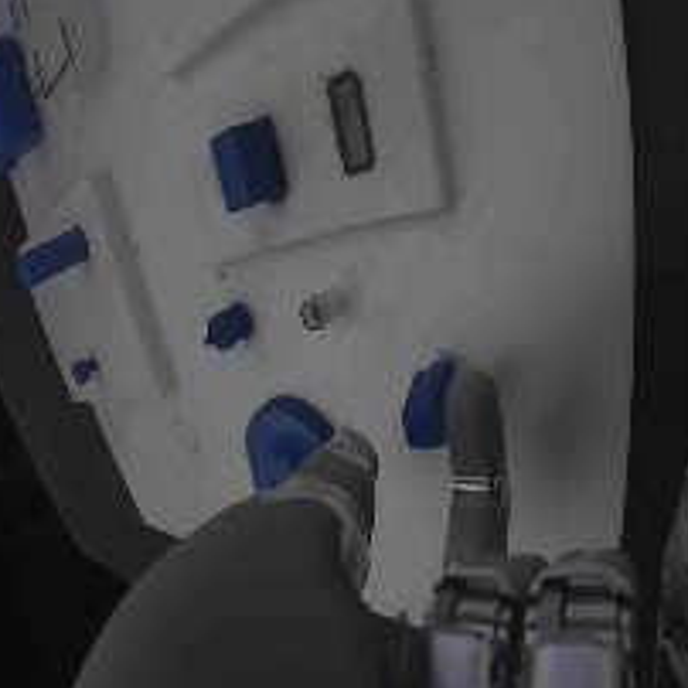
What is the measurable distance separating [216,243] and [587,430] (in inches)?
5.98

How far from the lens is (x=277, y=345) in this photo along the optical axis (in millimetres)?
206

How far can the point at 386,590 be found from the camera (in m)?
0.224

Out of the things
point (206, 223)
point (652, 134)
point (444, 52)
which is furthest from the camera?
point (206, 223)

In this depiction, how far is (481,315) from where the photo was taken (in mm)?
147

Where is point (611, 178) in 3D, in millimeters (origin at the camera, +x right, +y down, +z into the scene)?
(69, -39, 112)

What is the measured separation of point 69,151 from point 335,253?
18.3cm

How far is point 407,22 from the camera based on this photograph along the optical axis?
0.121 m

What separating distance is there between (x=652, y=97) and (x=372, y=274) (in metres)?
0.099

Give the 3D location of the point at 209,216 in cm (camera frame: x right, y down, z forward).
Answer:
(-5.4, -4.3, 18.9)

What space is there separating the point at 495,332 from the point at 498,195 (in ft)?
0.116

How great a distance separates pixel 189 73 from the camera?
0.589 ft

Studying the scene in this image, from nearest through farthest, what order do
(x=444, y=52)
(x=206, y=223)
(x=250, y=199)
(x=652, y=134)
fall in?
(x=652, y=134), (x=444, y=52), (x=250, y=199), (x=206, y=223)

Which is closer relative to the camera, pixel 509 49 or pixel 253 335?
pixel 509 49

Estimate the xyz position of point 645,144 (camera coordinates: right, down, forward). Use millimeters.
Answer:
(77, -48, 108)

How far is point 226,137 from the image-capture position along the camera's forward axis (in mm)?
147

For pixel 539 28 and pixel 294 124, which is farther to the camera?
pixel 294 124

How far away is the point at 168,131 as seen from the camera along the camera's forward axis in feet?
0.634

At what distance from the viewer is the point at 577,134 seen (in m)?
0.114

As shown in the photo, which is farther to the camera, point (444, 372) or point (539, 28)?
point (444, 372)

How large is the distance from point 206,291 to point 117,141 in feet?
0.258

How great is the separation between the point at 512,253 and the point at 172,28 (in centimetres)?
14.2

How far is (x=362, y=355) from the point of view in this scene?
0.181 m
